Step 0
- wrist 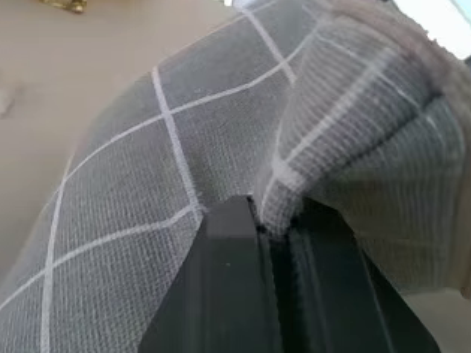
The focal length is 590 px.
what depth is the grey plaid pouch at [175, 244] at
11.0cm.

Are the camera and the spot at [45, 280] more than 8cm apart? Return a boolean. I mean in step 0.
True

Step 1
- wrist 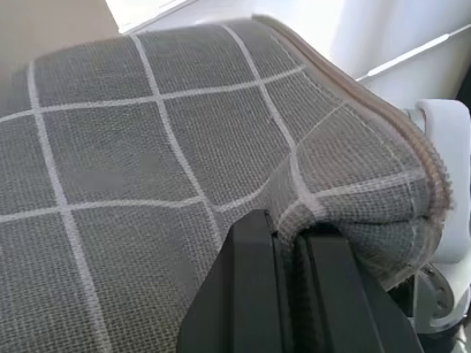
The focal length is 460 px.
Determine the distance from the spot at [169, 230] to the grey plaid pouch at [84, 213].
2.1cm.

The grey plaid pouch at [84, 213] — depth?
11.2cm.

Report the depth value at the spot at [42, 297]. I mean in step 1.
9.2cm.

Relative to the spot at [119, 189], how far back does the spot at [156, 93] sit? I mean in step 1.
2.8cm.

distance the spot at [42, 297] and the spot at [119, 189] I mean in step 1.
3.8cm.

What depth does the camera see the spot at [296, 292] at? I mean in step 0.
7.1cm.

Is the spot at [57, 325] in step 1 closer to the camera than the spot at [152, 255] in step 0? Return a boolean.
True

